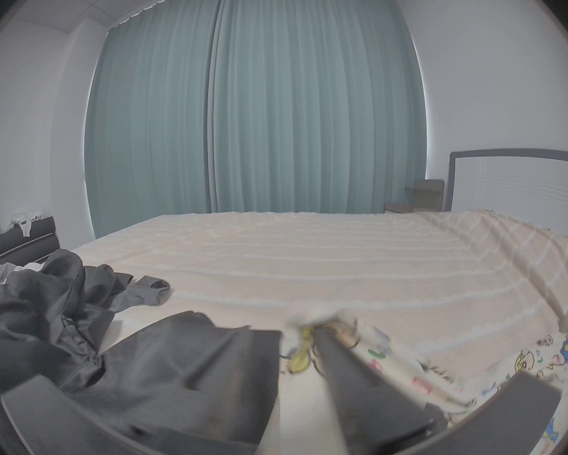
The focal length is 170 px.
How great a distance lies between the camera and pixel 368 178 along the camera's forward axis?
48.73 inches

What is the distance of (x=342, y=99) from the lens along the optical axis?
3.570ft

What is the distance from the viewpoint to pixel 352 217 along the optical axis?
80.6 cm

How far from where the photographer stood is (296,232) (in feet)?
1.840

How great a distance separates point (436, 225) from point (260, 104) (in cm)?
130.5

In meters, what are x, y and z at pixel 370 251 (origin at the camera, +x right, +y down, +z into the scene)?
(0.212, 0.056, 0.396)

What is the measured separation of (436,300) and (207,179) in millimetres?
1432

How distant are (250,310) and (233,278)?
0.092 metres

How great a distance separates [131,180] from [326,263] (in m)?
1.818

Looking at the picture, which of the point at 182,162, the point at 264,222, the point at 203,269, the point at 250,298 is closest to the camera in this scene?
the point at 250,298

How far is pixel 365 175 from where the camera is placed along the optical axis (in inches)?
48.57

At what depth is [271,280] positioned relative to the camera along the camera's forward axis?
10.89 inches

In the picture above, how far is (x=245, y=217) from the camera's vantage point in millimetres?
819

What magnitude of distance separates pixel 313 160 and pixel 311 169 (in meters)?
0.073

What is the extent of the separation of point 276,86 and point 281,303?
142.3 centimetres

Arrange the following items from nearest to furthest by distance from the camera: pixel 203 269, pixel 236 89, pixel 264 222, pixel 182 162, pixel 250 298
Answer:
pixel 250 298
pixel 203 269
pixel 264 222
pixel 236 89
pixel 182 162

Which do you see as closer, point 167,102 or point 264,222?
point 264,222

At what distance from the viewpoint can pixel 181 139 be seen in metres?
1.168

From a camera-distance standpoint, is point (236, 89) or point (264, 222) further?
point (236, 89)

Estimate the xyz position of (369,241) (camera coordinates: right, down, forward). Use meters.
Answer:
(0.245, 0.038, 0.469)

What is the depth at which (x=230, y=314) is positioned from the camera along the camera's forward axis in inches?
7.49

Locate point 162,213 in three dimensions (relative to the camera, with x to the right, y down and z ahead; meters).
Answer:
(-1.067, -0.139, 1.336)

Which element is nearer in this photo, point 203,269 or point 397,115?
point 203,269
